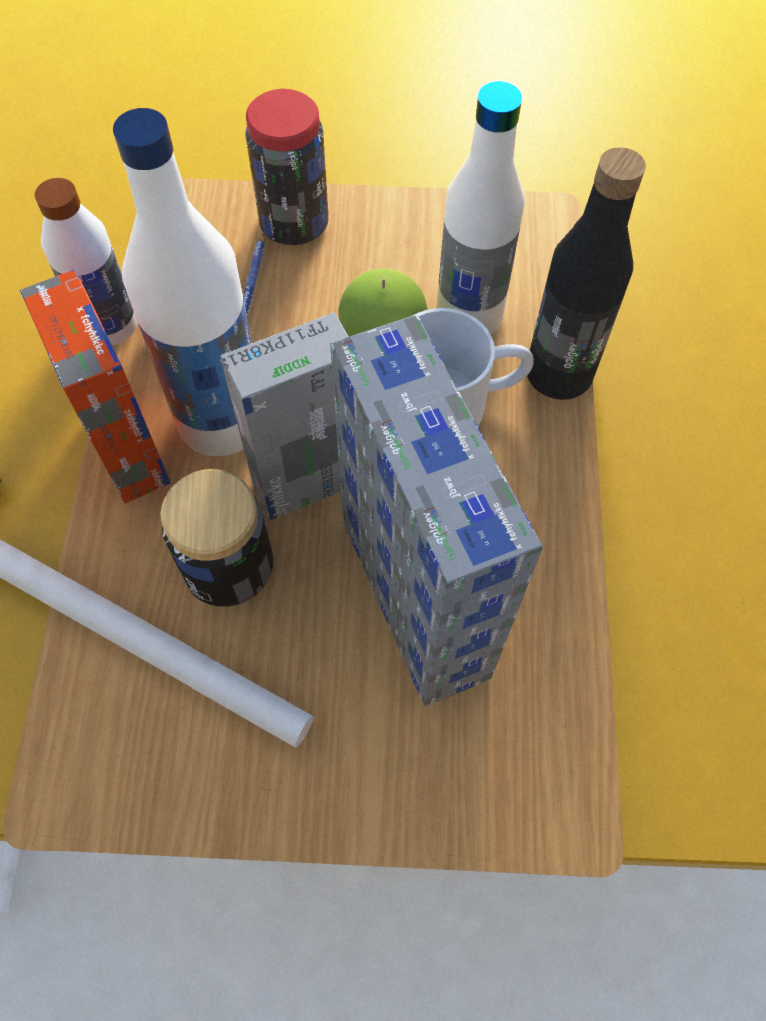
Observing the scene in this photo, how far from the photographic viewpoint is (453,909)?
4.855 ft

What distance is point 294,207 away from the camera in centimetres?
82.1

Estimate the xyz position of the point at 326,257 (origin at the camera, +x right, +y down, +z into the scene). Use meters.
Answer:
(-0.052, -0.234, 0.864)

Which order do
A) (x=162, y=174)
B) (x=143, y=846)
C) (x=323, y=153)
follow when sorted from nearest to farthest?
(x=162, y=174)
(x=143, y=846)
(x=323, y=153)

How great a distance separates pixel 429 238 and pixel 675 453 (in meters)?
0.305

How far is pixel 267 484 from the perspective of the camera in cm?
69.1

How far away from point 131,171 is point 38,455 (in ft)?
1.032

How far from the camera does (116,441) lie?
676mm

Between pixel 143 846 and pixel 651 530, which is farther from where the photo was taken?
pixel 651 530

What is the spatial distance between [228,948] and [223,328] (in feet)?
3.790

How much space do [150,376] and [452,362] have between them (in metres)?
0.260

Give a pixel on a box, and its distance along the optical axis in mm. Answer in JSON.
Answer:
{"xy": [427, 509], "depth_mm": 482}

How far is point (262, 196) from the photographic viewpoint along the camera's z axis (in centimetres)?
82.1

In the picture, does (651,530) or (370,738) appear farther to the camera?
(651,530)

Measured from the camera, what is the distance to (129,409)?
65.3cm

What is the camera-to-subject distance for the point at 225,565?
640 millimetres

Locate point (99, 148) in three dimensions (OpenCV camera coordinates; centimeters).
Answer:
(-28.2, -36.0, 92.7)

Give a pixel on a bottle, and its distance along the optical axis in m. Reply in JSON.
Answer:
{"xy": [586, 282], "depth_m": 0.668}

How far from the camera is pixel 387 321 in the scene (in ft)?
2.486
